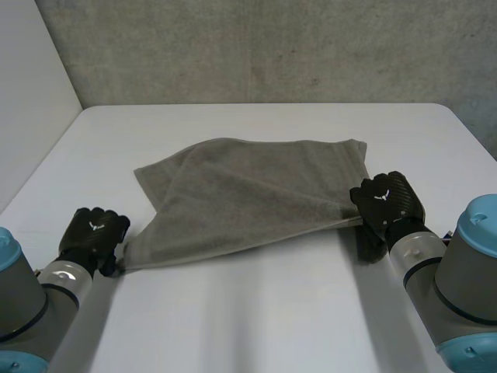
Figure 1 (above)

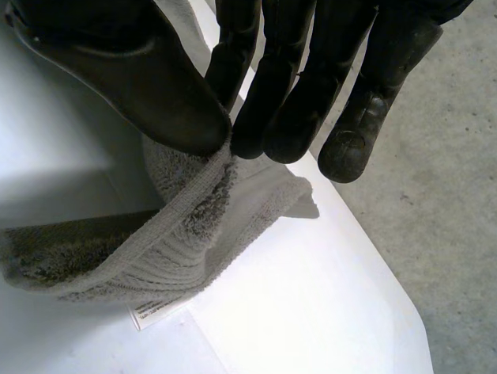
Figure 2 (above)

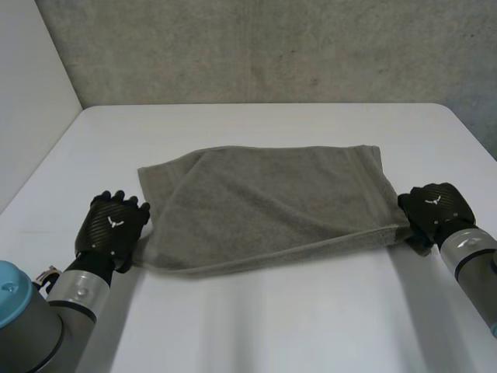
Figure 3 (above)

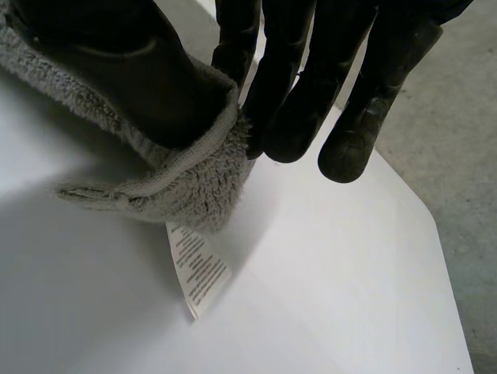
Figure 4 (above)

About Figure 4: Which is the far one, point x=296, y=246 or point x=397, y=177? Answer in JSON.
{"value": "point x=397, y=177"}
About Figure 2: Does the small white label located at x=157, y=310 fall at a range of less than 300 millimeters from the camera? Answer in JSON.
{"value": true}
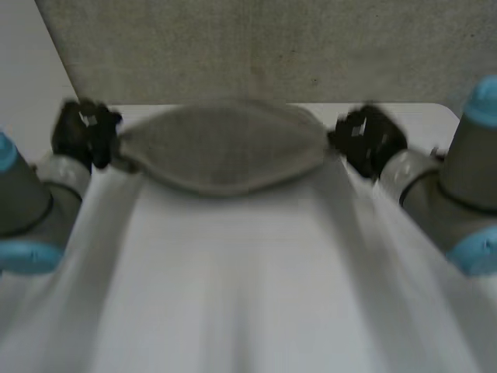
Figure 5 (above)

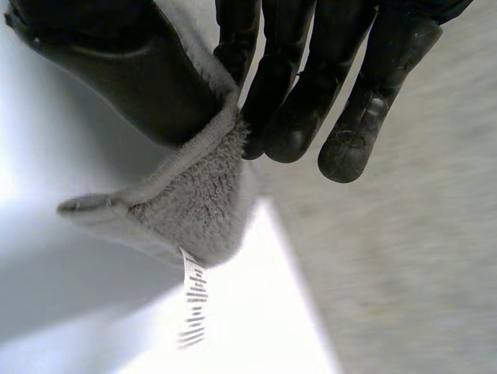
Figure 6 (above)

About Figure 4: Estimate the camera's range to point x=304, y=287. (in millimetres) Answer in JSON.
{"value_mm": 217}
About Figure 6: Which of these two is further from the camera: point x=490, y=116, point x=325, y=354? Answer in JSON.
{"value": "point x=325, y=354"}
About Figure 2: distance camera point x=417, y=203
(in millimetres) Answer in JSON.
{"value_mm": 624}
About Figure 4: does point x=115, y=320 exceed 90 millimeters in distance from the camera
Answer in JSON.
{"value": true}
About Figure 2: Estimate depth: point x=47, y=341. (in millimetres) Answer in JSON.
{"value_mm": 125}
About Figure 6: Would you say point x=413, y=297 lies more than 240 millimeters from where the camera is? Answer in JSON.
{"value": true}
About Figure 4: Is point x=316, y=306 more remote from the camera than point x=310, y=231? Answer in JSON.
{"value": false}
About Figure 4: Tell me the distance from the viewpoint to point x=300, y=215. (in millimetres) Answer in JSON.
{"value_mm": 268}
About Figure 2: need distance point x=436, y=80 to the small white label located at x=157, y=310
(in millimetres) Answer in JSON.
{"value_mm": 625}
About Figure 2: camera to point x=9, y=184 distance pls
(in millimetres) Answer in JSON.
{"value_mm": 149}
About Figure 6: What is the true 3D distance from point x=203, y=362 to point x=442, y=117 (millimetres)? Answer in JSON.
{"value_mm": 527}
